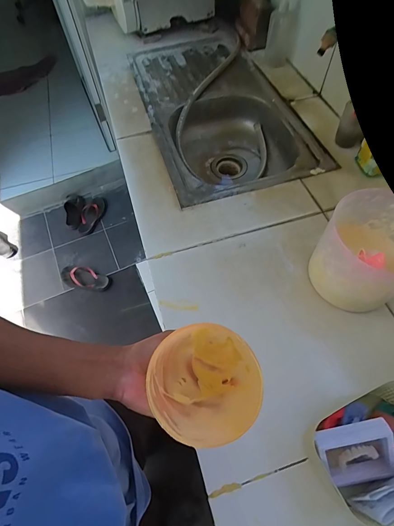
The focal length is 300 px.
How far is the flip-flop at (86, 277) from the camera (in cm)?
151.5
